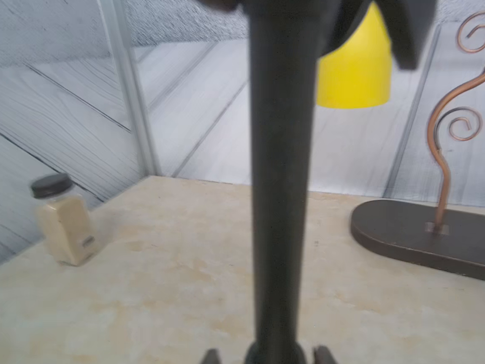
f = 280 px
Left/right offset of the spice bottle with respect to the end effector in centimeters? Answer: 24.6 cm to the left.
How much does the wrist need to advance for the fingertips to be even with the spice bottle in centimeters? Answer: ~22.5 cm.
